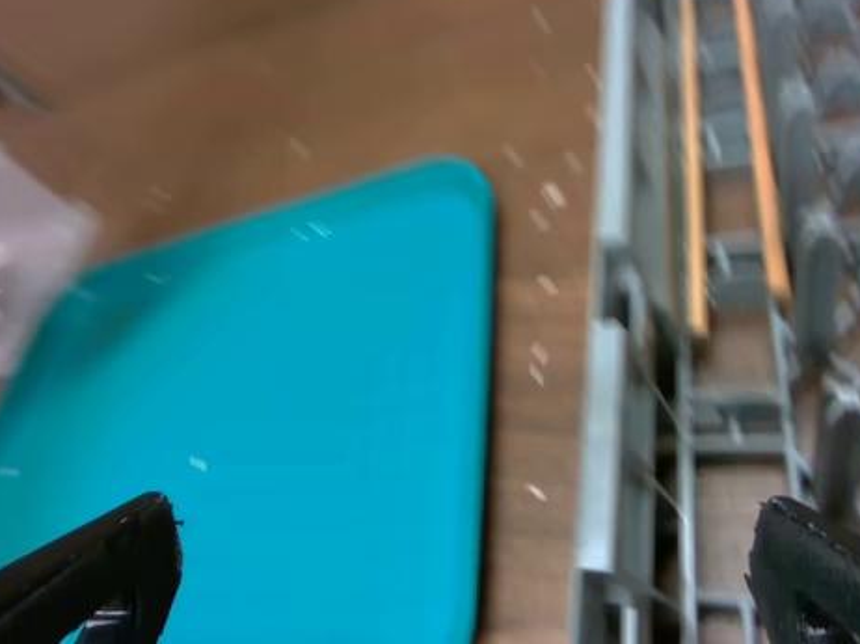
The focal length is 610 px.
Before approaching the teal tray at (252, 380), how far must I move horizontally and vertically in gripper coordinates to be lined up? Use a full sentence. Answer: To line the gripper up with the teal tray at (252, 380) in its own frame, it should move 5.2in left and 4.8in down.
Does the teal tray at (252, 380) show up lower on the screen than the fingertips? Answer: No.
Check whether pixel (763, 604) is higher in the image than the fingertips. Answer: No.
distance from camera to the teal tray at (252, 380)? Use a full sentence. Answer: The camera is separated from the teal tray at (252, 380) by 14.5in.
